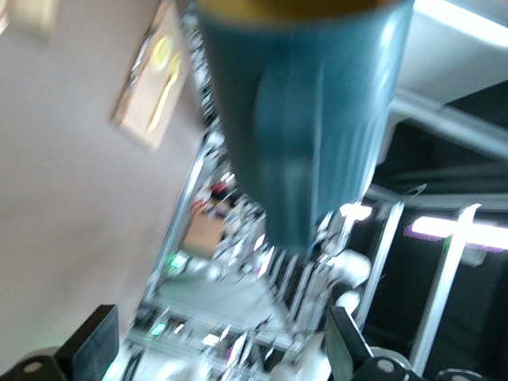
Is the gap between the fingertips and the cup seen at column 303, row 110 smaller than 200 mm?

yes

